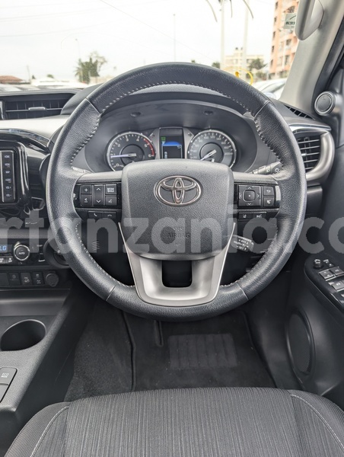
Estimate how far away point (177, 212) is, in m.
0.448
